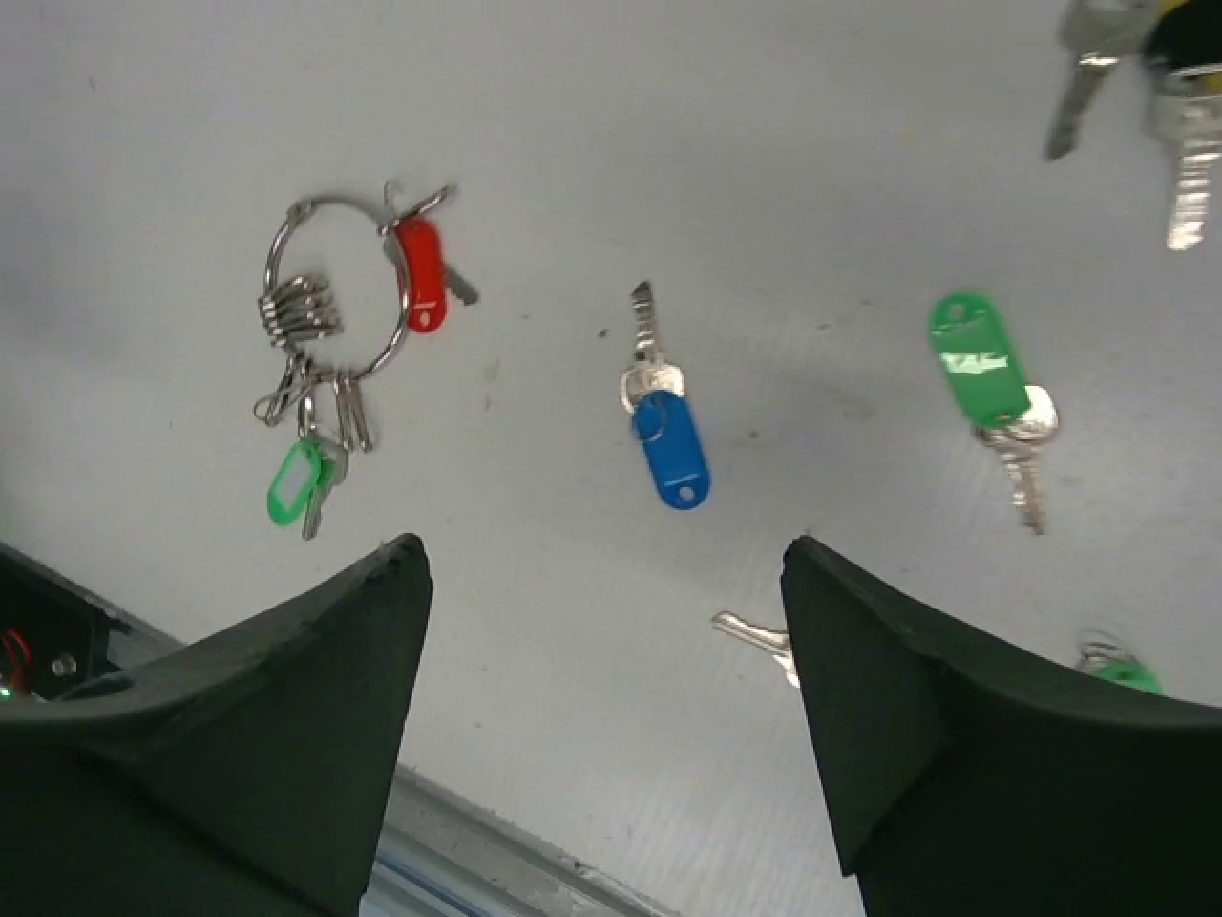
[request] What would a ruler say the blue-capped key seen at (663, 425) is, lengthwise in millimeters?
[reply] 48 mm
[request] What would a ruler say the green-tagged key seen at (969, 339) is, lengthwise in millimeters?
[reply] 48 mm
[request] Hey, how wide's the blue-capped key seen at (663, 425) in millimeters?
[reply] 22 mm
